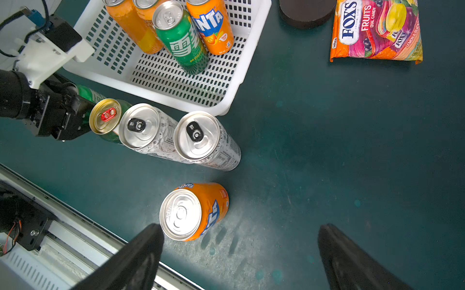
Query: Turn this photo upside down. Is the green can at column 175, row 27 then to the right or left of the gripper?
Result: Right
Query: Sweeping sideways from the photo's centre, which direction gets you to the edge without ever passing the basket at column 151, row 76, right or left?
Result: Right
